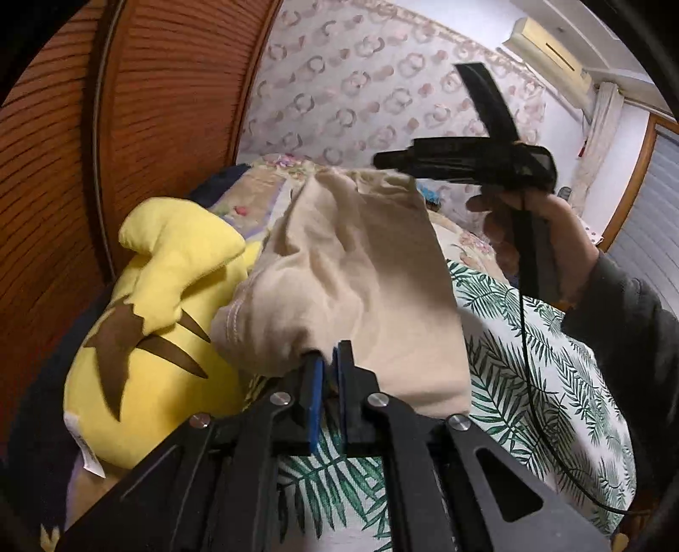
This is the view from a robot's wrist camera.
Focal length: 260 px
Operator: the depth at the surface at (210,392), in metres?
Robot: It's roughly 0.213 m from the lens.
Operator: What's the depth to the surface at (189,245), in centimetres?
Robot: It's 25.5 cm away.
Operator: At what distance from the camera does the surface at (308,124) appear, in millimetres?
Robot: The depth is 1662 mm.
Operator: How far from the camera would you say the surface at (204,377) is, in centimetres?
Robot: Depth: 21.9 cm.
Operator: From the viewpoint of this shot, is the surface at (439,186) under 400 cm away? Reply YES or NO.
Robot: YES.
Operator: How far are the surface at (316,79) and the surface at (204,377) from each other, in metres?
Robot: Best guess: 1.967 m.
